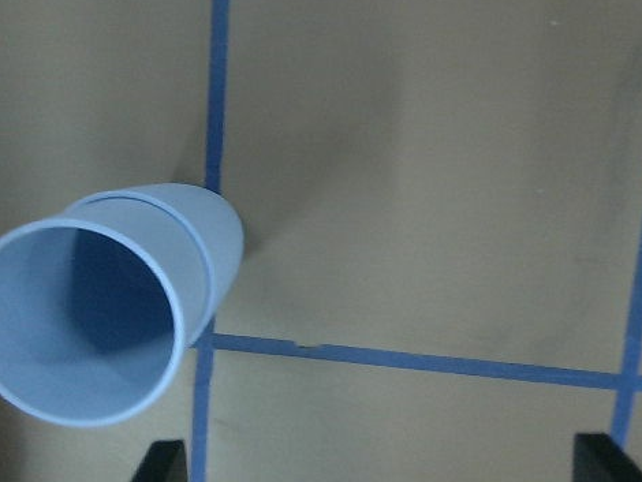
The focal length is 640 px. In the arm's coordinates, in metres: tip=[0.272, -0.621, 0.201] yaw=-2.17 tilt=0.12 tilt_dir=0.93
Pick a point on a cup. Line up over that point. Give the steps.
Cup: at (88, 302)
Where the gripper would land: (394, 283)
Gap right in the picture ~ -0.138 m
Gap up in the picture ~ 0.009 m (as if seen from straight overhead; perspective puts the point's pixel below the landing spot)
Picture right, in the arm's axes = (cos(yaw), sin(yaw)) = (cos(-2.17), sin(-2.17)) = (-0.564, -0.826)
Picture up, in the arm's axes = (-sin(yaw), cos(yaw)) = (0.826, -0.564)
Move = gap right * picture right + gap up * picture up = -0.138 * (-0.564, -0.826) + 0.009 * (0.826, -0.564) = (0.085, 0.109) m
Target = tip + move = (0.272, -0.621) + (0.085, 0.109) = (0.357, -0.512) m
Distance to move = sqrt(0.085**2 + 0.109**2) = 0.138 m
Lined up to begin with (within 0.02 m)? 0.138 >= 0.02, so no
